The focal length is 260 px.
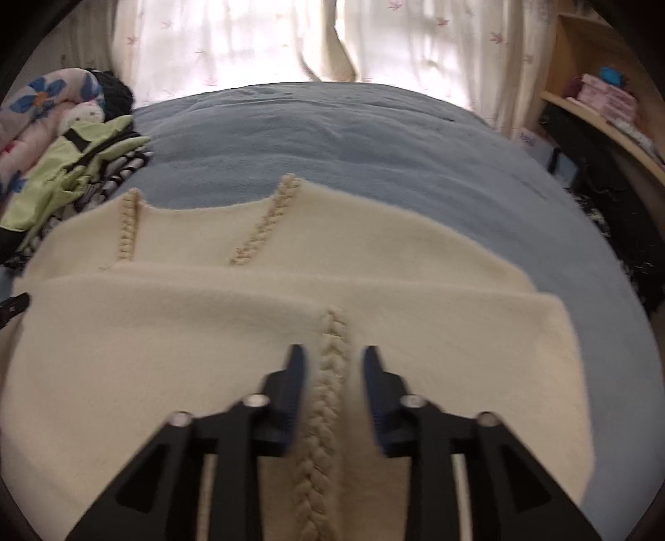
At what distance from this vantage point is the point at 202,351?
0.114 metres

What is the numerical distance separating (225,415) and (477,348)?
0.137m

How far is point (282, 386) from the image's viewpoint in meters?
0.086

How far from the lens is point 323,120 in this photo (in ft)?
1.226

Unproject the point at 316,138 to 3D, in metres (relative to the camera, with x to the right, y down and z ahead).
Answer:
(-0.025, -0.216, 0.326)

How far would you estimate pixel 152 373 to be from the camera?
0.103 meters

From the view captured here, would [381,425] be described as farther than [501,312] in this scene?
No

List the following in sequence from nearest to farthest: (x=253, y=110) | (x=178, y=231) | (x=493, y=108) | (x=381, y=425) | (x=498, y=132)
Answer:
1. (x=381, y=425)
2. (x=178, y=231)
3. (x=253, y=110)
4. (x=498, y=132)
5. (x=493, y=108)

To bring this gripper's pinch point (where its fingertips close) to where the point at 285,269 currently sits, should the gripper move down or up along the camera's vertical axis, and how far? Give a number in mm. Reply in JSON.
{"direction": "up", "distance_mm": 48}

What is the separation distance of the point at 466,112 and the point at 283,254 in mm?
871

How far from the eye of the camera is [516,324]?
14.1cm

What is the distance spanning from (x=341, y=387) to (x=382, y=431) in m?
0.041

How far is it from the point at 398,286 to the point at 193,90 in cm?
115.4

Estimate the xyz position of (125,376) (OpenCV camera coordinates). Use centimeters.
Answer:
(-11.4, 4.9, 9.8)

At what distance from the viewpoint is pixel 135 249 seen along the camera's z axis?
171mm

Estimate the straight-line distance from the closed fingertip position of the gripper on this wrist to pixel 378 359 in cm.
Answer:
3.1

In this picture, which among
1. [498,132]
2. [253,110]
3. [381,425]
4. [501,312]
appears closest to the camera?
[381,425]

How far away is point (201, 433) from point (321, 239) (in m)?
0.146

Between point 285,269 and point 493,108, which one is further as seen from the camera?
point 493,108

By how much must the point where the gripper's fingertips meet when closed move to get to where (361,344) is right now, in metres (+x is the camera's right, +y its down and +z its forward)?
(0.013, -0.007, -0.003)

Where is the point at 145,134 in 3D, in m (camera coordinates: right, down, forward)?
(-0.428, -0.347, 0.379)

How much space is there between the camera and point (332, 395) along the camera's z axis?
0.344 feet

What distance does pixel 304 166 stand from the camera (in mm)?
270

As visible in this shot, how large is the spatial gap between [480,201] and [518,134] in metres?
0.969

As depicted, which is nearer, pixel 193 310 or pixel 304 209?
pixel 193 310

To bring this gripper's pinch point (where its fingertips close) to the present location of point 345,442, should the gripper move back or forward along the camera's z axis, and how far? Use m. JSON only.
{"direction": "back", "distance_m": 0.033}

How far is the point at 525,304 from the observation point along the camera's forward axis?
0.486 ft
